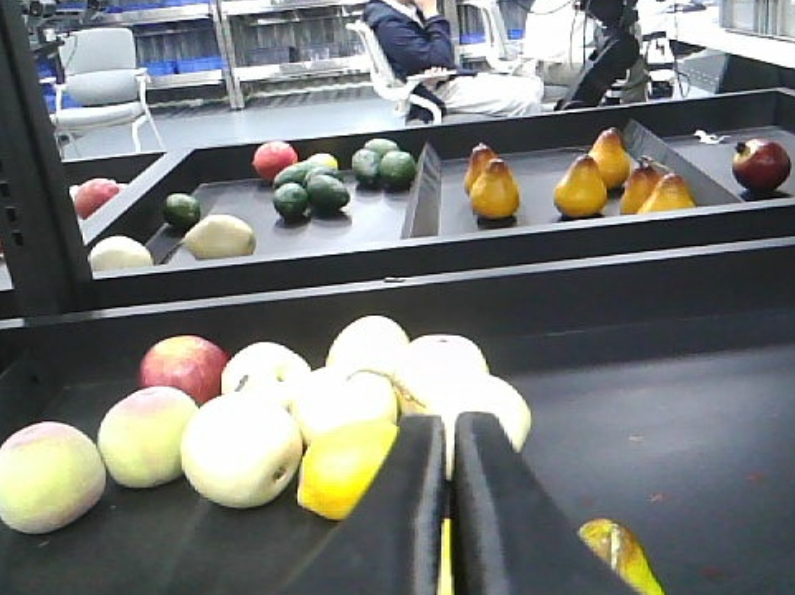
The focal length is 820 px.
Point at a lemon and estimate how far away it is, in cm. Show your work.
Pixel: (341, 463)
Edge pixels: (313, 511), (363, 423)
Size in the image = sqrt((363 - 313)^2 + (511 - 423)^2) = 101 px
Physical size: about 6.7 cm
Distance from the camera = focal length * physical size / size in the image = 820 * 6.7 / 101 = 54.4 cm
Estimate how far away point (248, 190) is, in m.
1.507
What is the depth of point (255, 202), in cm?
143.0
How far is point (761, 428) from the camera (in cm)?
64.1
